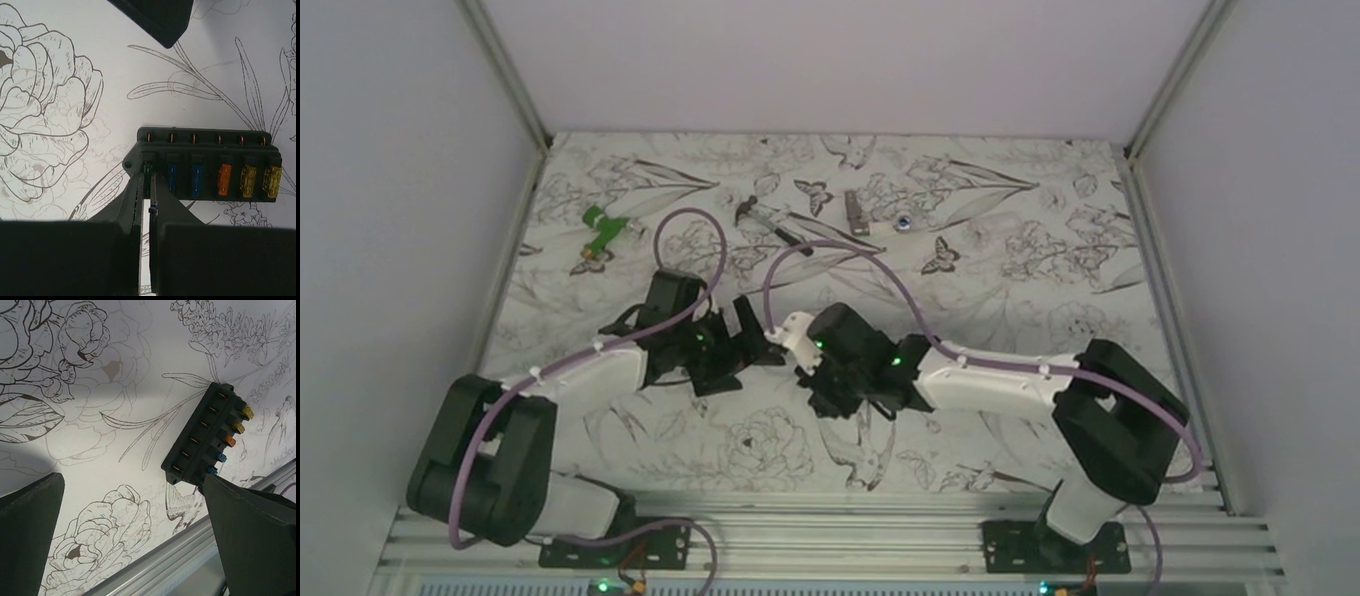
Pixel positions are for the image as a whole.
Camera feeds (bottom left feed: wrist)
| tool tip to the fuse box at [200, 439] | 9.8 cm. |
